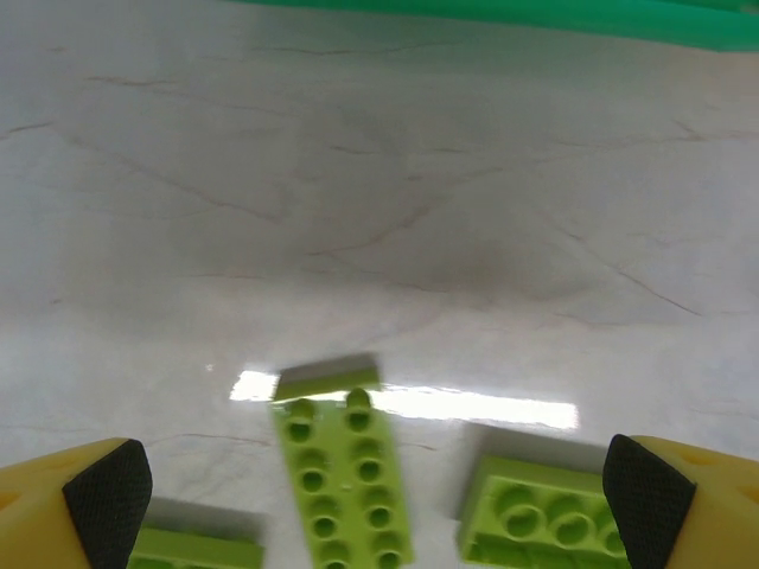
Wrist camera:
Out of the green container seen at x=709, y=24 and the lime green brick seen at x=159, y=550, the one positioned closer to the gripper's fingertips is the lime green brick.
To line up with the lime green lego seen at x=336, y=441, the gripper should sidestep left.
